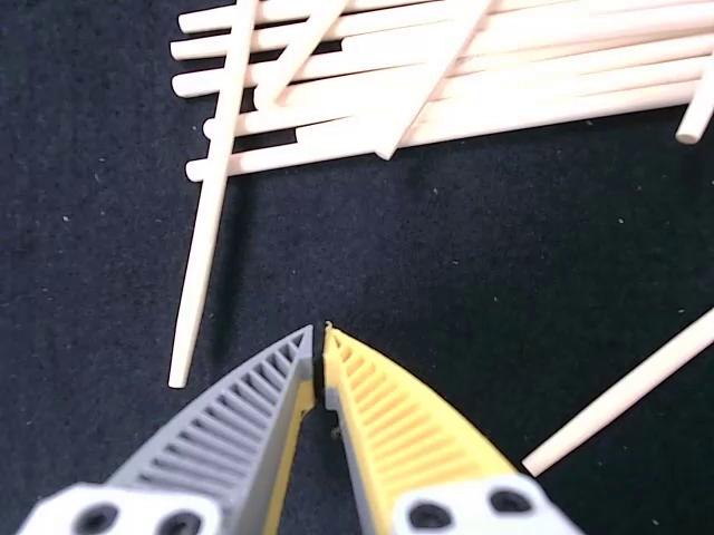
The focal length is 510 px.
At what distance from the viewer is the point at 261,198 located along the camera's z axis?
14.0 cm

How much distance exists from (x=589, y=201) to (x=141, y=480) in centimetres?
12.1

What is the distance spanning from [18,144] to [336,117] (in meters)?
0.09

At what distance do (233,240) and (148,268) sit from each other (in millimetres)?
25

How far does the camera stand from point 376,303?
13.5cm

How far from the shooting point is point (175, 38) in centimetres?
14.5

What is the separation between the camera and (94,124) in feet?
0.47

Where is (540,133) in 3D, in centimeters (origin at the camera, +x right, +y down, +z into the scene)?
(5.2, -3.4, 13.5)

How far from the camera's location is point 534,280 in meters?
0.13

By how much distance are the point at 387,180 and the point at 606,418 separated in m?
0.08

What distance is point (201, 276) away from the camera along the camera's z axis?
0.13 metres

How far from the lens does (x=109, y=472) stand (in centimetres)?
13.7

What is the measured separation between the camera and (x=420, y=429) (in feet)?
0.30

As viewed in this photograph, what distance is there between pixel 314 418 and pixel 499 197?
7.6 cm

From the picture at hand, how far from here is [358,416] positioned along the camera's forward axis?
96 mm

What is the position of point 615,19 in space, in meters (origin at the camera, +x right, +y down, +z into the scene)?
(0.067, -0.060, 0.127)

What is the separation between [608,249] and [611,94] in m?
0.04

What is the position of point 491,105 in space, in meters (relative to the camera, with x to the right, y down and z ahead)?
(0.038, -0.040, 0.131)
